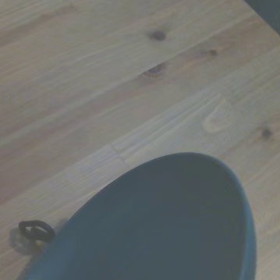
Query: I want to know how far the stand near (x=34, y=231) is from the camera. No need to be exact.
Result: around 372 mm
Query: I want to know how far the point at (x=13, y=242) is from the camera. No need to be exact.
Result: around 370 mm
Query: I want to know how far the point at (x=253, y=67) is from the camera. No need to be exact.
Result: around 519 mm
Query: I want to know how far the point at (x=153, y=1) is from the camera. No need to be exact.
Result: around 532 mm
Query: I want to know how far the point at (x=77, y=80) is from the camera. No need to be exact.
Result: around 457 mm
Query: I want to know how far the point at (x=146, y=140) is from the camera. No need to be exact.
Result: around 444 mm
